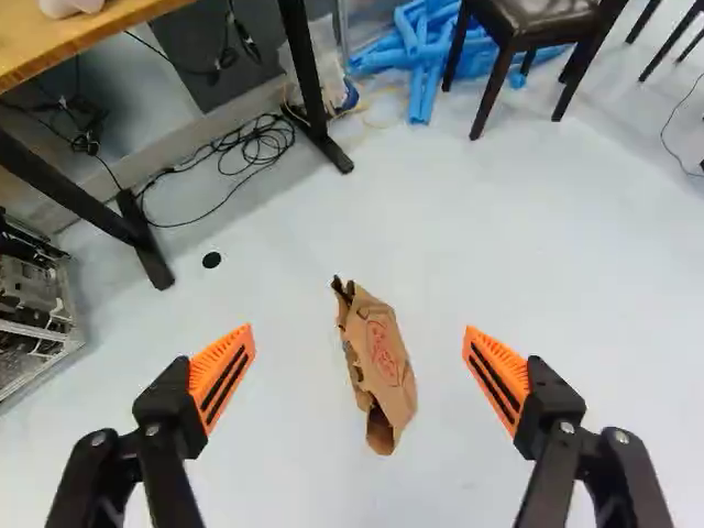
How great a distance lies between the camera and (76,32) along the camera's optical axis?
350mm

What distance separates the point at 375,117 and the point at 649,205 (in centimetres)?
125.4

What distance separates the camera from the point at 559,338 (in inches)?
33.61

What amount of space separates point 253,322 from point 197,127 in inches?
39.78

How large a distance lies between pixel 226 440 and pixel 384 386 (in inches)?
21.95

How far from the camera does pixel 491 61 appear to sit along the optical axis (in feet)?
4.315

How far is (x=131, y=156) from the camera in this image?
115.8cm

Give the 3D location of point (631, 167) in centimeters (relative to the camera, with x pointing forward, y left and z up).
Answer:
(111.4, -118.1, 46.3)

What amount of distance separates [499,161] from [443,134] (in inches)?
11.45

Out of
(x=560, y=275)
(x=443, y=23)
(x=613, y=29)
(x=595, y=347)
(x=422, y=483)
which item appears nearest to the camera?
(x=422, y=483)

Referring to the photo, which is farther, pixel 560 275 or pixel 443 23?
pixel 443 23

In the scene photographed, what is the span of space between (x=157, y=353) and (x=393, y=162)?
1.198 meters

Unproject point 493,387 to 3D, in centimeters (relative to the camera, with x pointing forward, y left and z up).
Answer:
(14.2, -7.1, -6.2)

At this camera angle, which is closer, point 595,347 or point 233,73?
point 595,347

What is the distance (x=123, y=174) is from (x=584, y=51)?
2.016 m

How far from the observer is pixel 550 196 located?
107.8cm

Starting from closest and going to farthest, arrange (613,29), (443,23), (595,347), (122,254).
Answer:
(595,347), (122,254), (443,23), (613,29)

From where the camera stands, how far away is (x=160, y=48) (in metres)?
0.978

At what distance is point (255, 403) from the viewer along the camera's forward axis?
826 millimetres

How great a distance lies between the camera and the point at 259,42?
1159 mm

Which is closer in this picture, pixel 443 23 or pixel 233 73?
pixel 233 73

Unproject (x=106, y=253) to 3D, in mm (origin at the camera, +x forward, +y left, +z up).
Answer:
(1098, 1078, 85)

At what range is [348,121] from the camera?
4.408 feet
